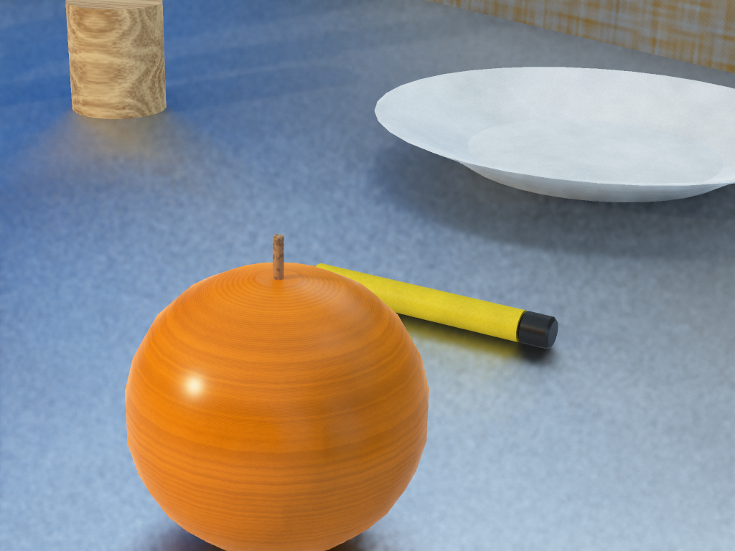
Query: Depth estimate for the cylinder located at (116, 57), please. Answer in centimetres.
Result: Roughly 64.4 cm.
Query: From the camera's point of view, is the spot at (130, 422) more than 58 cm away? True or false?
Result: false
Query: If you stretched a string from the plate located at (573, 130) straight to the cylinder located at (116, 57), how long would it be? Answer in centimetres.
Result: That's roughly 23.7 cm.
